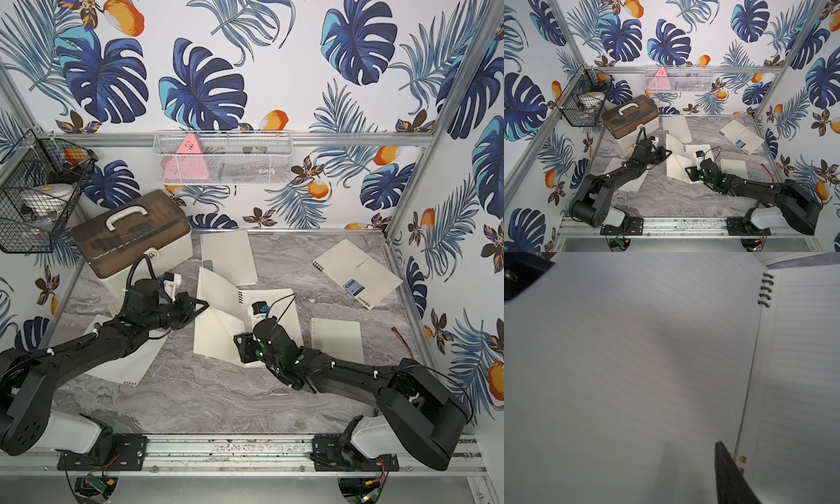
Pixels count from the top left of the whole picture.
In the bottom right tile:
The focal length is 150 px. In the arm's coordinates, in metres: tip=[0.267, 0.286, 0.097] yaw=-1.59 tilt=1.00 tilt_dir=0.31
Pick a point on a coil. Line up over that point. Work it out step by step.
Coil: pixel (767, 288)
Spot straight below the gripper: (729, 450)
Gap right in the picture ≈ 0.072 m
Gap up in the picture ≈ 0.179 m
Picture right, in the arm's axes = (cos(yaw), sin(yaw)) = (cos(-1.59), sin(-1.59)) = (-0.019, -1.000)
Picture up, in the arm's axes = (-sin(yaw), cos(yaw)) = (1.000, -0.019)
Move = gap right · picture right + gap up · picture up = 0.072 · (-0.019, -1.000) + 0.179 · (1.000, -0.019) = (0.178, -0.075) m
Target = tip + move = (0.267, 0.286) + (0.178, -0.075) = (0.445, 0.211) m
Distance to move = √(0.178² + (-0.075)²) = 0.193 m
Already lined up (within 0.02 m)? 0.193 ≥ 0.02, so no
